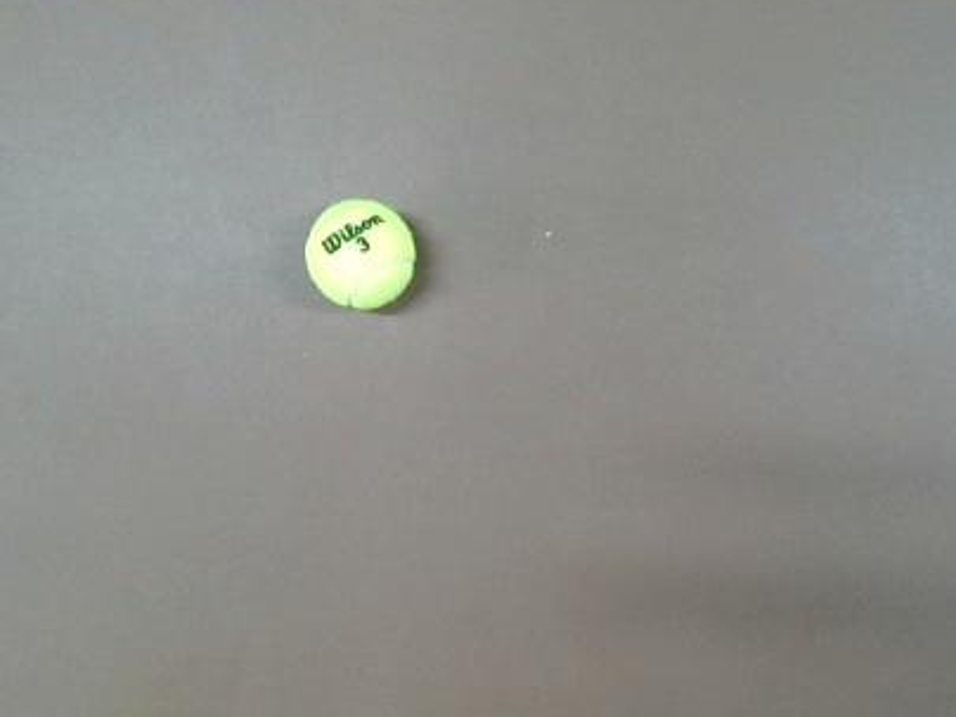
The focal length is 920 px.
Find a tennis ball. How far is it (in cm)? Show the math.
Pixel: (358, 252)
Edge pixels: (306, 254), (415, 254)
Size in the image = 415 − 306 = 109 px
Physical size ≈ 6.8 cm
Distance = focal length × physical size / size in the image = 920 × 6.8 / 109 = 57.4 cm
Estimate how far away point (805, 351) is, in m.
0.63
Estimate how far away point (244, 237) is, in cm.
62.2
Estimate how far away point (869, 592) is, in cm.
65.4
